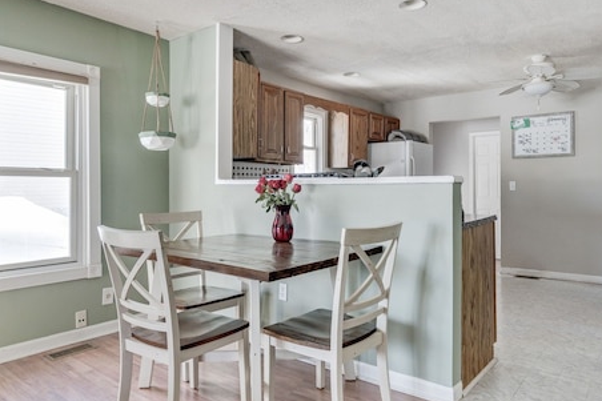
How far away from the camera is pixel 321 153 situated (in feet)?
17.9

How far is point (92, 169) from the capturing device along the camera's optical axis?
3393mm

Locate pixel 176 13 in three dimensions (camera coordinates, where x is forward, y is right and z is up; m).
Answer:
(3.25, -0.92, 1.39)

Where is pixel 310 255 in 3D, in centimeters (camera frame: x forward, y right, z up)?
(220, 5, -27)

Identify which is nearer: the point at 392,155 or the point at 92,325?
the point at 92,325

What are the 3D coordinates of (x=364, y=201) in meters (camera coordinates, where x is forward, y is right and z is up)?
(2.60, 0.38, 0.00)

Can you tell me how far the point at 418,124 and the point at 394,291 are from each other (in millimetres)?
4307

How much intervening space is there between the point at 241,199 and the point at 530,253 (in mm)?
4006

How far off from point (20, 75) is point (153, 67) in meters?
1.03

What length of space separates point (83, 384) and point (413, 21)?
3322 mm

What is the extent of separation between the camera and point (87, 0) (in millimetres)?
3030

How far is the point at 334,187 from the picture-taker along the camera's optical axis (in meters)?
2.73

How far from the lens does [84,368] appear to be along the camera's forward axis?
2869 millimetres

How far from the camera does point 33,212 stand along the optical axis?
318 centimetres

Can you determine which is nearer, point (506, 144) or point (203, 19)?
point (203, 19)

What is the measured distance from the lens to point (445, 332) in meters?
2.33

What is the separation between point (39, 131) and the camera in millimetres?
3178

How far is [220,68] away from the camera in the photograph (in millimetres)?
3480

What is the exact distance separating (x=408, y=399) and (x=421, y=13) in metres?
2.59

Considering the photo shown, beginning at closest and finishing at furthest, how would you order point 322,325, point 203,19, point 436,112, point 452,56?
point 322,325 < point 203,19 < point 452,56 < point 436,112

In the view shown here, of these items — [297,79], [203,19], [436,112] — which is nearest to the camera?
[203,19]

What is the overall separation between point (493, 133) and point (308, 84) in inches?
124
